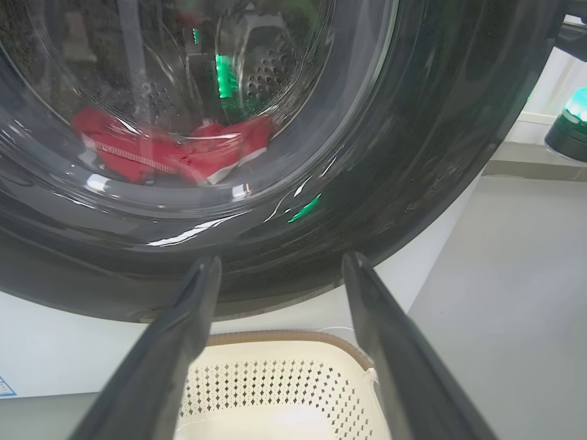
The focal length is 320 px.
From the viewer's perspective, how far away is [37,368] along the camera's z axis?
1.163 feet

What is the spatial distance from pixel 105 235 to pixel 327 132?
0.211 meters

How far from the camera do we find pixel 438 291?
729 millimetres

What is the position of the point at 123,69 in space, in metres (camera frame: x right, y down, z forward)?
(-0.154, -0.137, 0.283)

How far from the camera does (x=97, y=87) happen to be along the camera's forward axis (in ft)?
0.944

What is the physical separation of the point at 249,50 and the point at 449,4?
0.164 m

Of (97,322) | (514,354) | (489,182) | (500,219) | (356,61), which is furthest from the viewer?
(489,182)

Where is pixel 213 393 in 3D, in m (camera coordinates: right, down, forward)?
(-0.108, 0.237, 0.412)

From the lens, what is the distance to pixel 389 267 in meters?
0.376

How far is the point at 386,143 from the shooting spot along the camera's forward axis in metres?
0.256

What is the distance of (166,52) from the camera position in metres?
0.281

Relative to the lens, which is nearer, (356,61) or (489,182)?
(356,61)

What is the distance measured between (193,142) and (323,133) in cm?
13.0

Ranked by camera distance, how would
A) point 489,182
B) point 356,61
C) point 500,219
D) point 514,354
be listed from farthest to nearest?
point 489,182 > point 500,219 > point 514,354 > point 356,61

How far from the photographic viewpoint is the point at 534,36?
0.201 m

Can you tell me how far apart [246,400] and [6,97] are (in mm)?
438

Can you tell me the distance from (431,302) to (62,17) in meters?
0.751

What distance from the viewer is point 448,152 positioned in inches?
9.68

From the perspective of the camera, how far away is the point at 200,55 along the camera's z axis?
28.7 centimetres

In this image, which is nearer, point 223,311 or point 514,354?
point 223,311

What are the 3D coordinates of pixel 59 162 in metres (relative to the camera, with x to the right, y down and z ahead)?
(-0.195, -0.048, 0.254)

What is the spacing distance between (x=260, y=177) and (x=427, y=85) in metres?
0.153
